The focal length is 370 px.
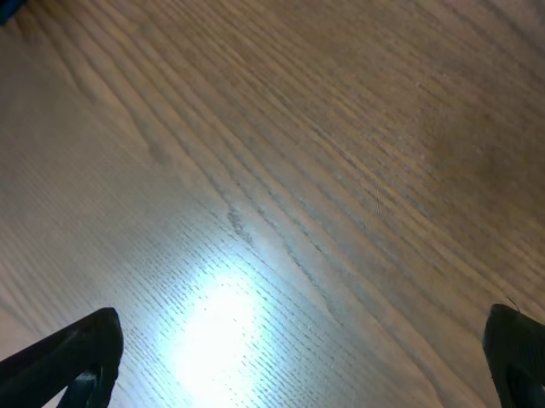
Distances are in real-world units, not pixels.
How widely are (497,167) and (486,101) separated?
1.59 inches

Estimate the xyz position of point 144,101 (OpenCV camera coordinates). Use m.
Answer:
(-0.096, -0.078, 0.286)

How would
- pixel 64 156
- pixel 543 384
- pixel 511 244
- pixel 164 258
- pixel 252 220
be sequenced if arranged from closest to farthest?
pixel 543 384 → pixel 511 244 → pixel 252 220 → pixel 164 258 → pixel 64 156

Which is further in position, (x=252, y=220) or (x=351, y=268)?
(x=252, y=220)

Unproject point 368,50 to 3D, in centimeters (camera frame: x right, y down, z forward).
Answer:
(6.2, -10.0, 23.4)

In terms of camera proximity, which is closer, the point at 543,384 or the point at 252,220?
the point at 543,384

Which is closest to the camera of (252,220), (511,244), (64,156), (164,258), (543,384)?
(543,384)

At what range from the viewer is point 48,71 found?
31.5 centimetres

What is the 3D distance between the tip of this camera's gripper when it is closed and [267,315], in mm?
166

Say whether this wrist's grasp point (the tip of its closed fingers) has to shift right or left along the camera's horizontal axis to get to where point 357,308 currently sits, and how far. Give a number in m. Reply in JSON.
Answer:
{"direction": "right", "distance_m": 0.048}

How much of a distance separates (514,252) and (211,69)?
23.4cm

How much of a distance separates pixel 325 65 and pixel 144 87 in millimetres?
139

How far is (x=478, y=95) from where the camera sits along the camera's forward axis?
0.21 metres

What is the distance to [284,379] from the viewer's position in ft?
0.82

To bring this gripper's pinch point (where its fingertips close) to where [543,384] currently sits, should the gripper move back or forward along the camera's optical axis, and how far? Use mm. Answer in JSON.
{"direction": "back", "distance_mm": 25}

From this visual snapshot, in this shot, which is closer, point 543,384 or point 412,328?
point 543,384

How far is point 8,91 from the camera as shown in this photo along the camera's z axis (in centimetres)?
32.8

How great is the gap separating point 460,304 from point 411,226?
0.06 meters

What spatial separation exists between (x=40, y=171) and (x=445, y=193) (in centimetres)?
31.4

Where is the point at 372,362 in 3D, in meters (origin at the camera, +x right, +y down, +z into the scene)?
(0.065, 0.102, 0.232)

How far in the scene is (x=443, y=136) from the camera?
22.0cm

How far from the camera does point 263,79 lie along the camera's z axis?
0.842 ft

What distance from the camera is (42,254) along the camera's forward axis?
31.6cm

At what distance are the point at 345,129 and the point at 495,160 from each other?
9.3 cm

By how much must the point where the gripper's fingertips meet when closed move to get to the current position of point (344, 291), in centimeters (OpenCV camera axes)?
(4.0, 2.3, 14.4)

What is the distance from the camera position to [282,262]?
0.825 feet

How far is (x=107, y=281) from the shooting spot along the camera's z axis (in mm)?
296
